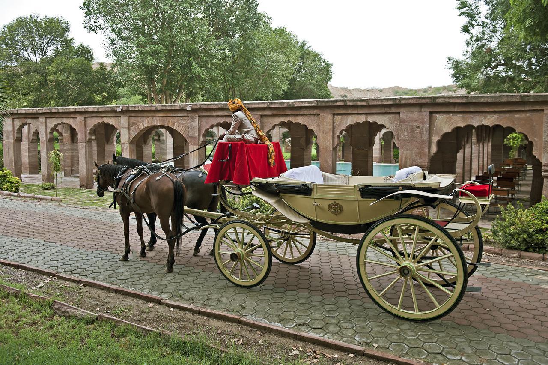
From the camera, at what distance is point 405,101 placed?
1179cm

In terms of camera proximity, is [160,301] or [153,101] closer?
[160,301]

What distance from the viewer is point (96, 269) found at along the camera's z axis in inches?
268

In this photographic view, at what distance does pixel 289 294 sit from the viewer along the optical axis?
5.64 m

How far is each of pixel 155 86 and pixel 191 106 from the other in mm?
10901

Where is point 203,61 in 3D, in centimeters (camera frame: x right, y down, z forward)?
(-427, -728, 2459)

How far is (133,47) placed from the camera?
2408cm

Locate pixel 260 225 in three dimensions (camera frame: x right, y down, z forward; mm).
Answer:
(-214, 668, 6277)

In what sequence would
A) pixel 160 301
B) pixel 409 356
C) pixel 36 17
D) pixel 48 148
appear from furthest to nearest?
1. pixel 36 17
2. pixel 48 148
3. pixel 160 301
4. pixel 409 356

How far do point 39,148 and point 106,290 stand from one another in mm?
35745

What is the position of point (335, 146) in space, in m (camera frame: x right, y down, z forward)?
(2.01, -1.18, 13.35)

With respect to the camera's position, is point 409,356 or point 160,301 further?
point 160,301

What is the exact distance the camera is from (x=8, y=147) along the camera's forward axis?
21.8 meters

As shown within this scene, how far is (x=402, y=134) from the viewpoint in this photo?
1195 centimetres

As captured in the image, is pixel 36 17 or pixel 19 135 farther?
pixel 36 17

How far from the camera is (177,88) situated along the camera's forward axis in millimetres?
26969

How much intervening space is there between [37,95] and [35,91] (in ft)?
1.21

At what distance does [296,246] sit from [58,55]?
37.2 metres

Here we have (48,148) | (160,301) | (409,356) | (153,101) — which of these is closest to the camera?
(409,356)

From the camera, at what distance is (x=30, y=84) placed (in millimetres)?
31734

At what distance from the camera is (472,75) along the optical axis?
72.1ft

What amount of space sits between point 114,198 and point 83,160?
1297 cm

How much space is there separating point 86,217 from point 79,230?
1.92m
